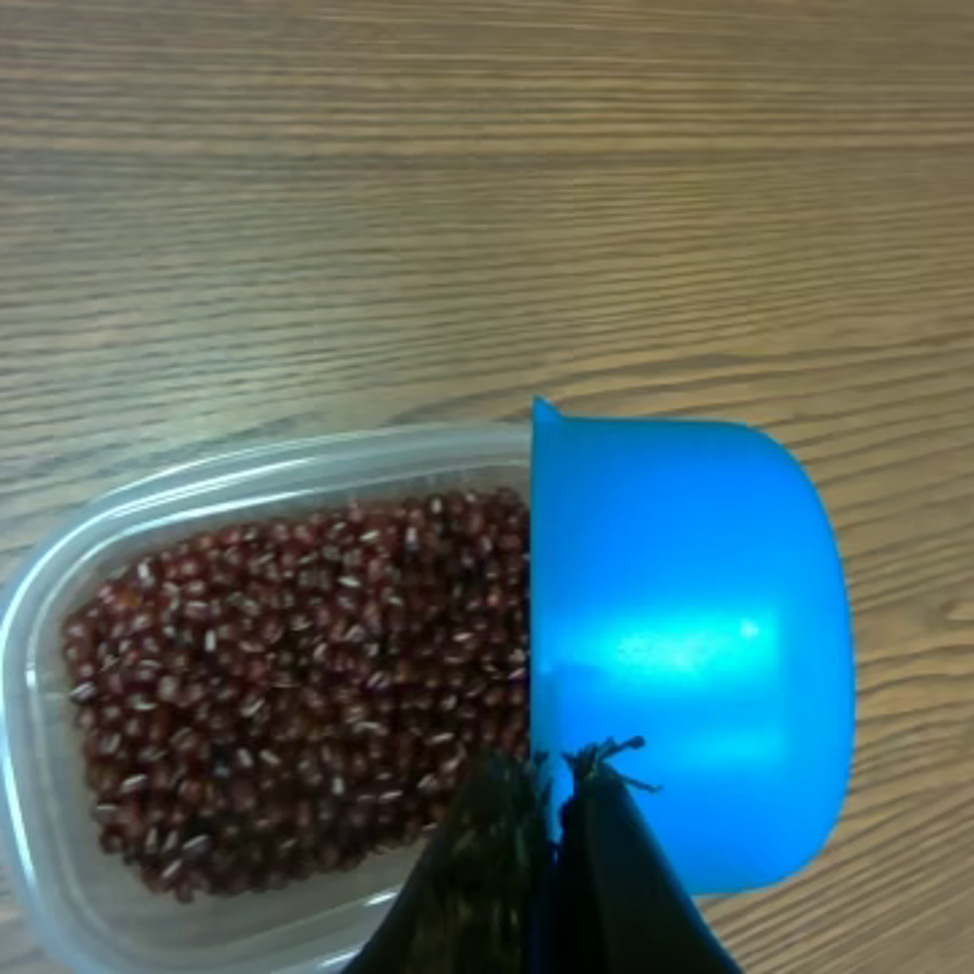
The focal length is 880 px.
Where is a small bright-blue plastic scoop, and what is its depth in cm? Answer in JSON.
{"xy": [691, 610], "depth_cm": 11.7}
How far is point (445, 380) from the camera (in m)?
0.299
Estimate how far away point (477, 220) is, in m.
0.312
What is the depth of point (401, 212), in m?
0.302
